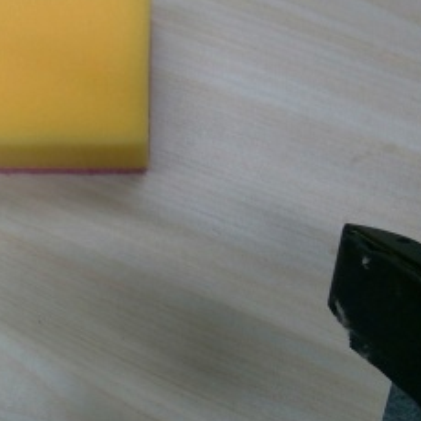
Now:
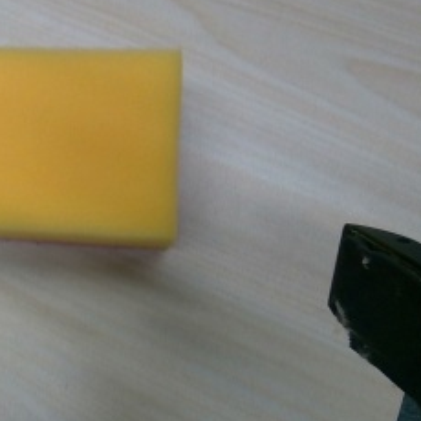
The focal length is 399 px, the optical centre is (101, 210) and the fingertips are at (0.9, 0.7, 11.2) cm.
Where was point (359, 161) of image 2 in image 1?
[353, 73]
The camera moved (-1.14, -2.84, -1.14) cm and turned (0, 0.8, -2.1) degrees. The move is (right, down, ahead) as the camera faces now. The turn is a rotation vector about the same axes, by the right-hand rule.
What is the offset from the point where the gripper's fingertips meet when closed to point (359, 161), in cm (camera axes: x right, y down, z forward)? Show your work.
Same point in image 1: (353, 73)
Lens distortion: small
With the camera's turn undone = (353, 73) rotated by (0, -0.8, 2.1) degrees = (350, 83)
Shift in y = 83 - 161 = -78 px
Pixels from centre = 83 - 210 = -127 px
Depth = (focal length × move down - pixels from centre × move ahead) / shift = (399 × (-2.84) - (-127) × (-1.14)) / (-78) = (-1133.16 - 144.78) / (-78) = -1277.94 / (-78) = 16.4 cm
Right of the camera = (x - centre x) × depth / focal length = (359 - 101) × 16.4 / 399 = 10.6 cm
Down from the camera = (y - centre y) × depth / focal length = (161 - 210) × 16.4 / 399 = -2.0 cm
From the fingertips = (right, down, depth) - fingertips = (10.6, -2.0, 16.4) - (0.9, 0.7, 11.2) = (9.7, -2.7, 5.2) cm
Between the fingers? no
